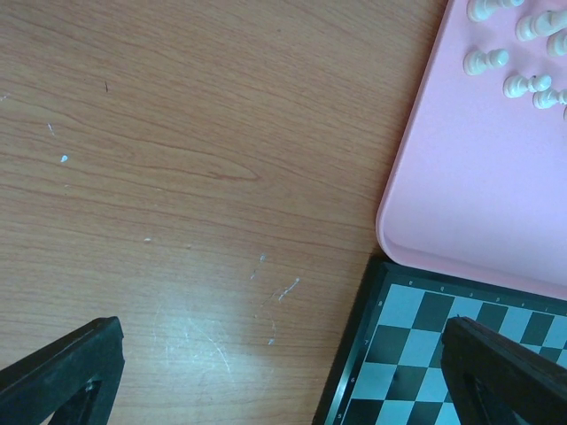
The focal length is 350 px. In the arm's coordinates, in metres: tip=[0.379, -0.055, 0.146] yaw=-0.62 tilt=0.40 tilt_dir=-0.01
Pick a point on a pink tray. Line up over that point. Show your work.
Pink tray: at (473, 208)
Spot straight below the gripper: (214, 227)
Gap right in the image: about 0.205 m
Gap up in the image: about 0.000 m
Image right, in the arm's axes = (cos(yaw), sin(yaw)) = (cos(-0.62), sin(-0.62)) = (0.814, -0.581)
Image up, in the arm's axes = (-sin(yaw), cos(yaw)) = (0.581, 0.814)
Move = gap right * image right + gap up * image up = 0.205 * (0.814, -0.581) + 0.000 * (0.581, 0.814) = (0.167, -0.119) m
Target = tip + move = (0.379, -0.055) + (0.167, -0.119) = (0.546, -0.174) m
Length of the move = sqrt(0.167^2 + (-0.119)^2) = 0.205 m
Lined up already (within 0.02 m)? 0.205 >= 0.02, so no
